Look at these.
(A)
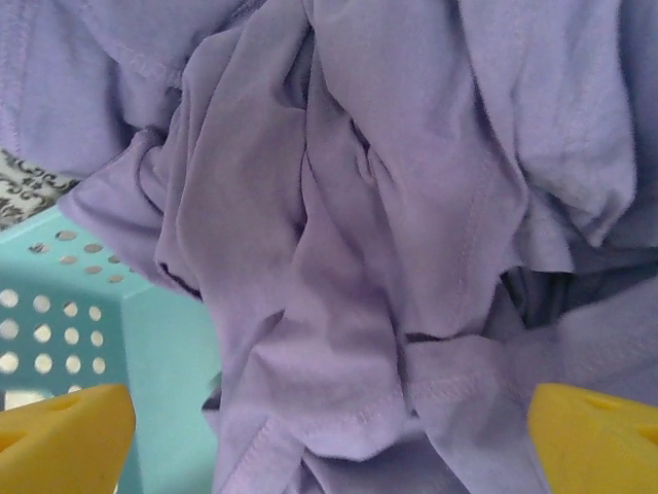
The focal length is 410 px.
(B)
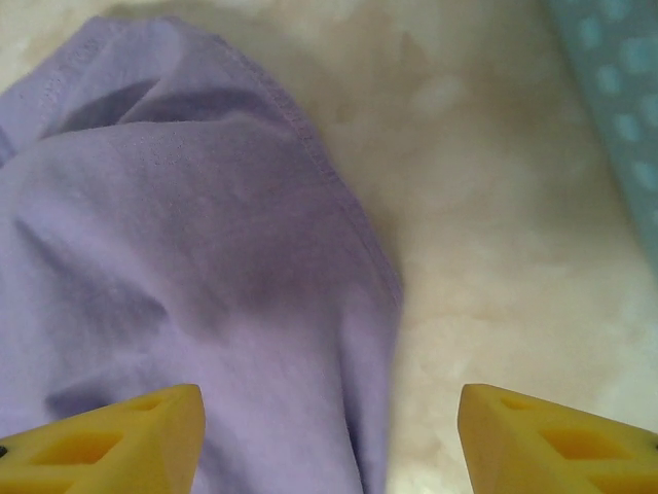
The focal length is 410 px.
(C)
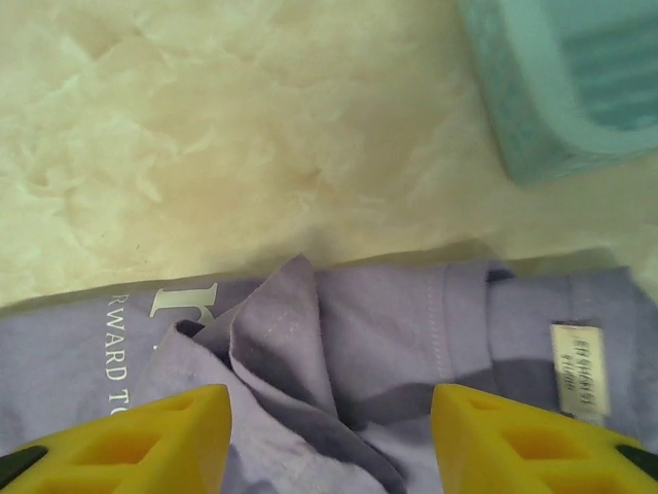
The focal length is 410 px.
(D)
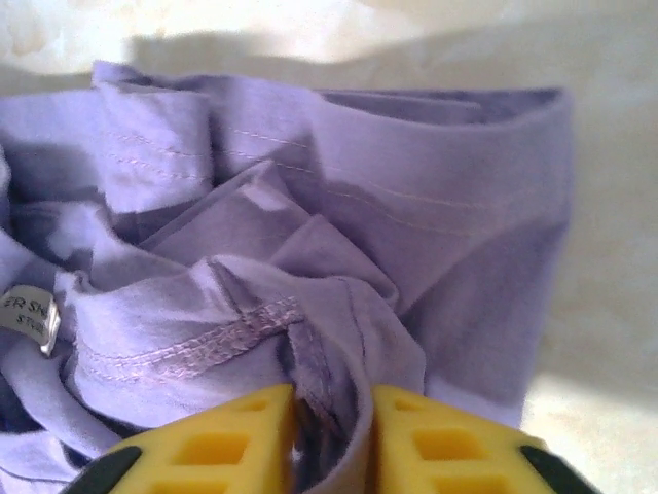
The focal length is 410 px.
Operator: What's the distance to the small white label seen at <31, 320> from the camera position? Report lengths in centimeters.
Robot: 12.5 centimeters, roughly.
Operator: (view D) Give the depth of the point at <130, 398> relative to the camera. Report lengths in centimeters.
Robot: The point at <130, 398> sits about 10.5 centimeters away.
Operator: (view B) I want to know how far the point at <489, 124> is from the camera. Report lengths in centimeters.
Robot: Approximately 14.2 centimeters.
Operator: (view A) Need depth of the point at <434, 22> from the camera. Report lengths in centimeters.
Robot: The camera is 12.1 centimeters from the point at <434, 22>.
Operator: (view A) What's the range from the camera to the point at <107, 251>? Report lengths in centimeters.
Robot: The point at <107, 251> sits about 20.3 centimeters away.
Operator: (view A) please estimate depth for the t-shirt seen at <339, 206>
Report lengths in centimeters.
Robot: It's about 14.0 centimeters away.
